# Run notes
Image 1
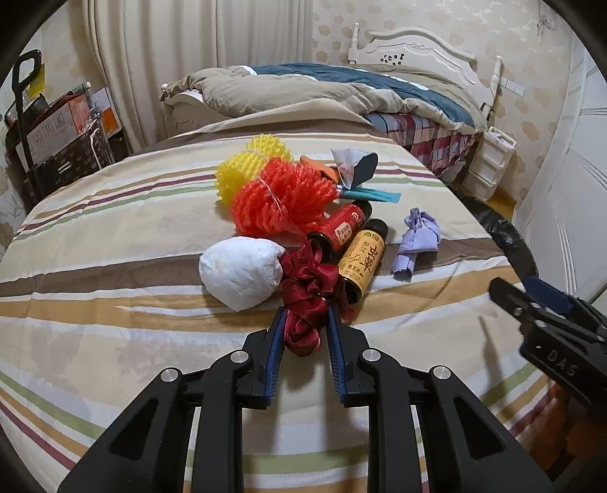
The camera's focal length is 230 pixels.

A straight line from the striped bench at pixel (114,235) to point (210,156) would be 16.6 centimetres long.
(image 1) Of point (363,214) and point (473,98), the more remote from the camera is point (473,98).
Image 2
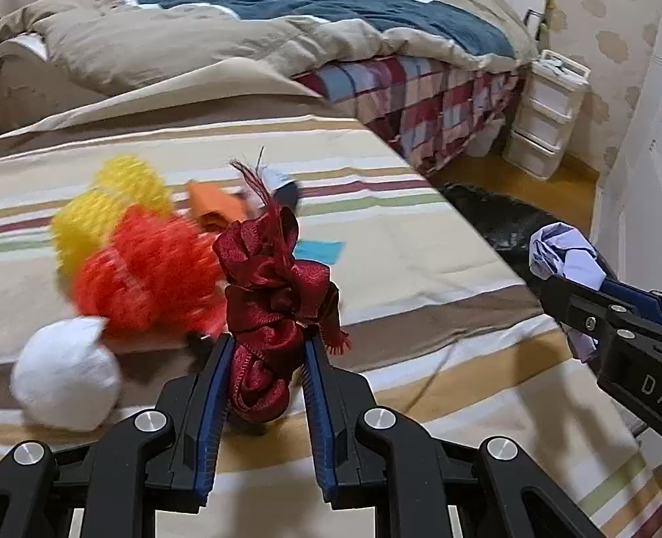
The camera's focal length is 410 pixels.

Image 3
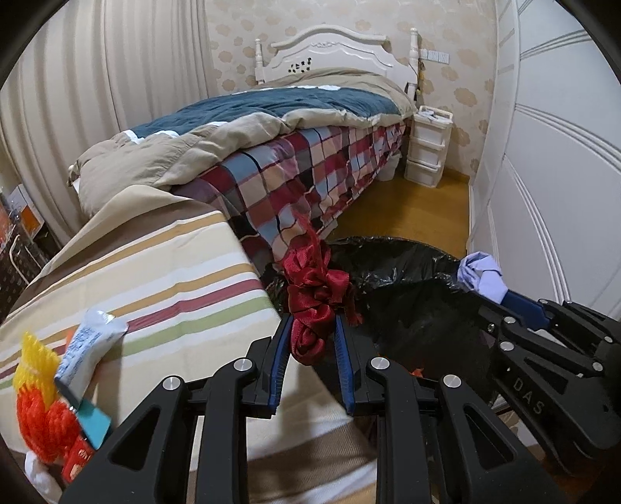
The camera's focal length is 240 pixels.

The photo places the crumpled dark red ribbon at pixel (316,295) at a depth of 11.5 centimetres.
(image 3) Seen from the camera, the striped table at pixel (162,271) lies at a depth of 19.0 centimetres.
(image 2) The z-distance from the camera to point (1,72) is 96.5 centimetres.
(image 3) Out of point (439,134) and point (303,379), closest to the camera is point (303,379).
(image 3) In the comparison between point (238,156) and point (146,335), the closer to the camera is point (146,335).
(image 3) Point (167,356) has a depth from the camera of 13.2 centimetres.
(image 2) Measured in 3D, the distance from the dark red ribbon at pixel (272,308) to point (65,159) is 28.8 centimetres.
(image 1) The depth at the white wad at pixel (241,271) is 12.4 centimetres.
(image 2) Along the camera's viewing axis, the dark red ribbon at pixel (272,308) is 11.6 centimetres out.
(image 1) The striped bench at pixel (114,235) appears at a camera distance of 17.7 centimetres.
